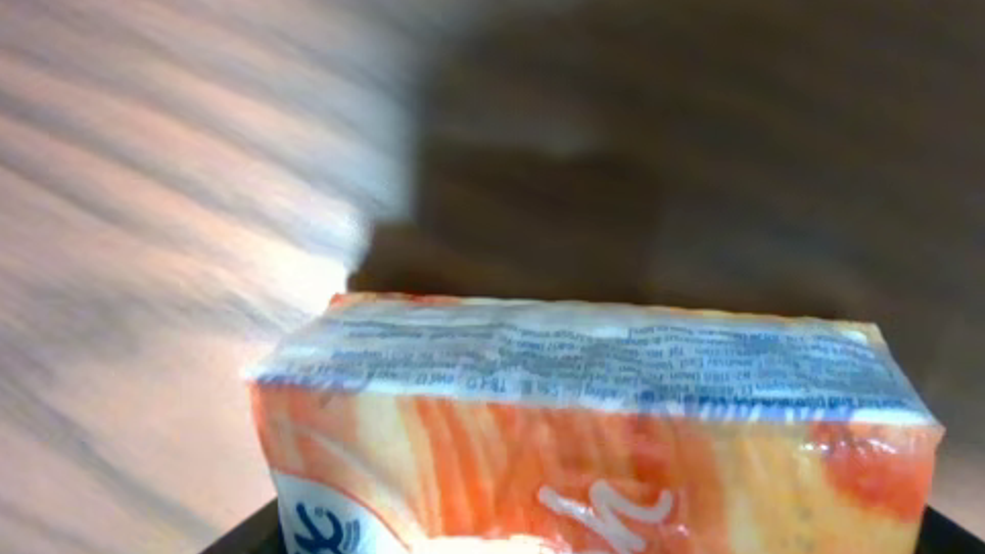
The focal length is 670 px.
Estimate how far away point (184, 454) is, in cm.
11.8
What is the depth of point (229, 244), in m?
0.097
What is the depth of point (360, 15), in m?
0.080
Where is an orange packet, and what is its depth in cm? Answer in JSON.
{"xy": [595, 432], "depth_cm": 6.2}
